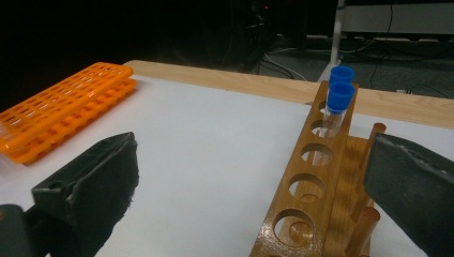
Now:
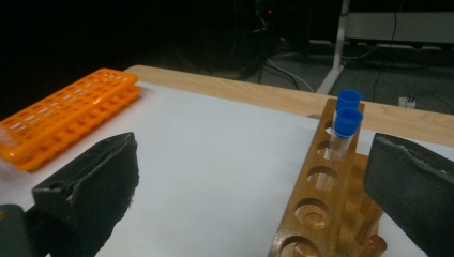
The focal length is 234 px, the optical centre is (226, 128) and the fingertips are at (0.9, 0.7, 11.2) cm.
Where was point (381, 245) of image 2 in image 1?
[375, 216]
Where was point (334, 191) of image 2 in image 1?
[327, 166]
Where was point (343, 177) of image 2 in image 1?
[336, 153]
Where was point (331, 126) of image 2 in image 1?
[324, 105]
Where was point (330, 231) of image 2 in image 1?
[323, 203]
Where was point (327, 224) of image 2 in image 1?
[320, 197]
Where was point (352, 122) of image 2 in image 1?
[345, 96]
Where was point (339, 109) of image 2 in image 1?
[332, 84]
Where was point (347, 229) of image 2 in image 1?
[342, 209]
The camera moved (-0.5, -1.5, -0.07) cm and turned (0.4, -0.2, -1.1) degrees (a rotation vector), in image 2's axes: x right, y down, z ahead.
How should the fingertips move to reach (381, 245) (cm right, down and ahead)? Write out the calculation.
Same point in image 1: (375, 216)
Lens distortion: small
Corrected for the turn = (375, 216) rotated by (-0.4, 0.2, 1.1) degrees = (375, 221)
Shift in y = 221 - 245 = -24 px
Pixels from centre = 221 - 128 = 93 px
Depth = (focal length * move down - pixels from centre * move ahead) / shift = (234 * (-1.5) - 93 * (-0.07)) / (-24) = (-351 - (-6.51)) / (-24) = -344.49 / (-24) = 14.4 cm
Right of the camera ~ 9.7 cm
Down from the camera ~ 7.4 cm
Offset = (right, down, depth) - fingertips = (9.7, 7.4, 14.4) - (0.9, 0.7, 11.2) = (8.8, 6.7, 3.2) cm
Between the fingers? no
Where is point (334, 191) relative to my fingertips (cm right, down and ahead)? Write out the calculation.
Same point in image 1: (327, 166)
Lens distortion: small
Corrected for the turn = (327, 166) rotated by (-0.4, 0.2, 1.1) degrees = (327, 170)
Shift in y = 170 - 191 = -21 px
Pixels from centre = 170 - 128 = 42 px
Depth = (focal length * move down - pixels from centre * move ahead) / shift = (234 * (-1.5) - 42 * (-0.07)) / (-21) = (-351 - (-2.94)) / (-21) = -348.06 / (-21) = 16.6 cm
Right of the camera = (x - centre x) * depth / focal length = (334 - 226) * 16.6 / 234 = 7.7 cm
Down from the camera = (y - centre y) * depth / focal length = (191 - 128) * 16.6 / 234 = 4.5 cm
Offset = (right, down, depth) - fingertips = (7.7, 4.5, 16.6) - (0.9, 0.7, 11.2) = (6.8, 3.8, 5.4) cm
Between the fingers? no
